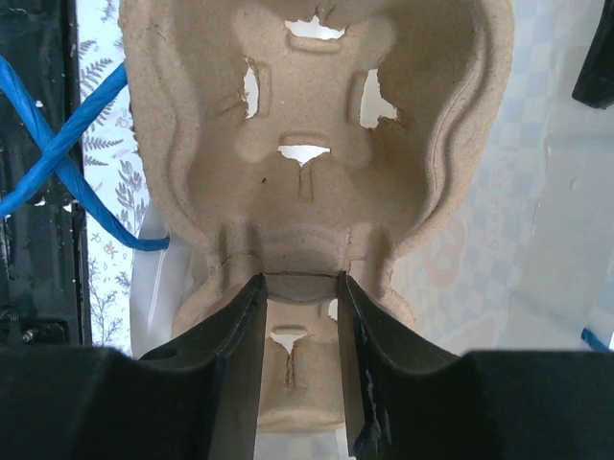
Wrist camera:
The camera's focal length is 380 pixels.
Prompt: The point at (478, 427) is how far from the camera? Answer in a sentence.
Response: Its depth is about 3.0 cm.

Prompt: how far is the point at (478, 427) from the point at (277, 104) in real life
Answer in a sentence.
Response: The distance is about 13.5 cm.

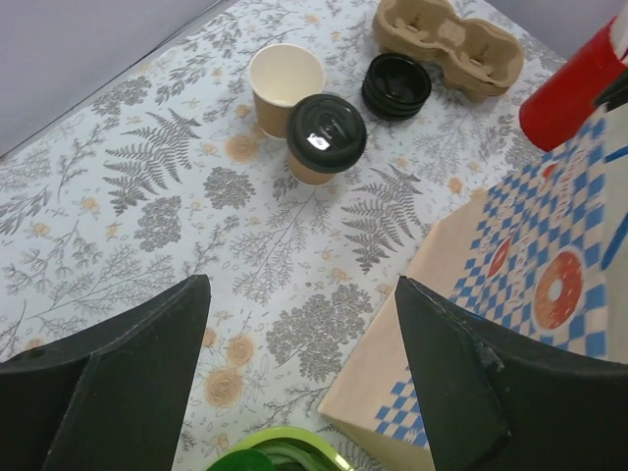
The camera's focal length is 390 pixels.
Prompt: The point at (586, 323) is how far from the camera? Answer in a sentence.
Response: Its depth is about 17.8 cm.

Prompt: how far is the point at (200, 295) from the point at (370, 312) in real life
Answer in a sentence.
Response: The distance is about 34.0 cm.

